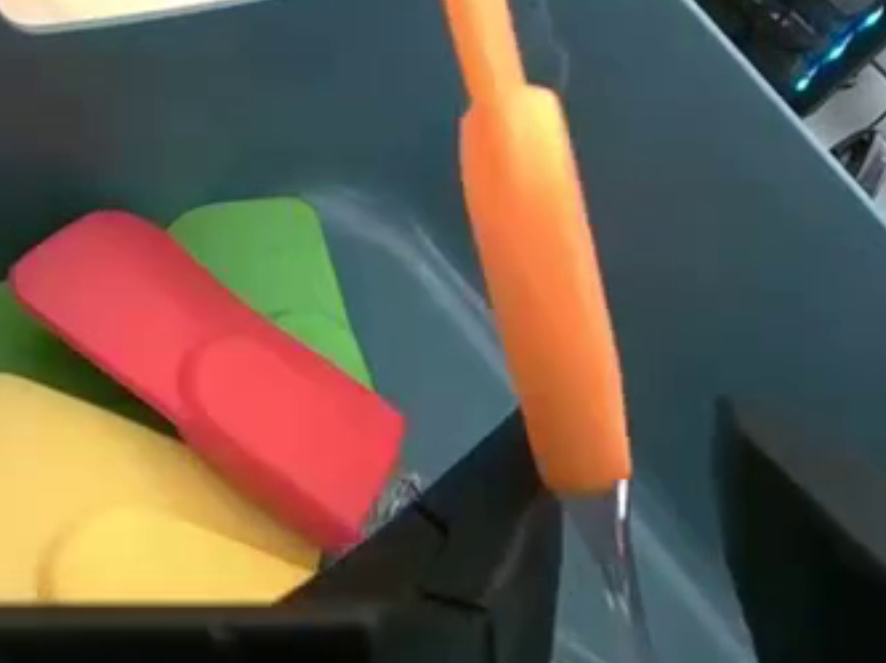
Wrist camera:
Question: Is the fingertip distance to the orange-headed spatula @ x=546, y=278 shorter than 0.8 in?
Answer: No

